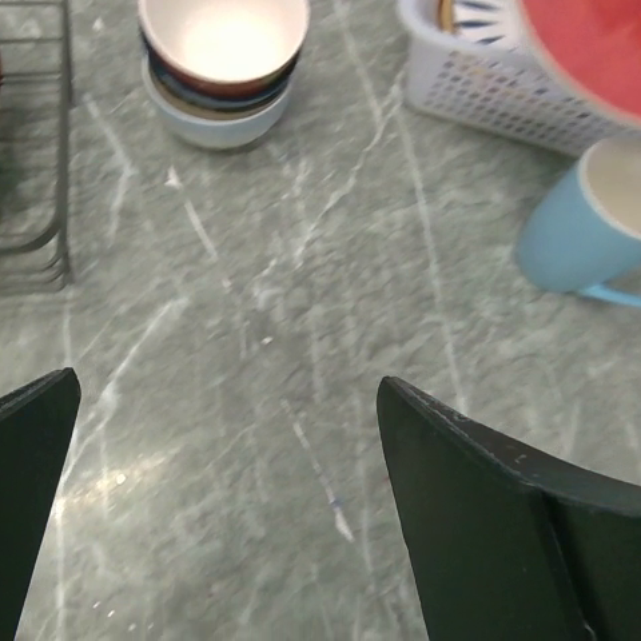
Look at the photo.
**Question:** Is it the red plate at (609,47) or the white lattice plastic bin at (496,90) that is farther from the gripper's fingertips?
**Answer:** The white lattice plastic bin.

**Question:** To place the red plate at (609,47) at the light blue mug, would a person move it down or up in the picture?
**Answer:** Down.

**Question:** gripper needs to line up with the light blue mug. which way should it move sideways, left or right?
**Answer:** Right.

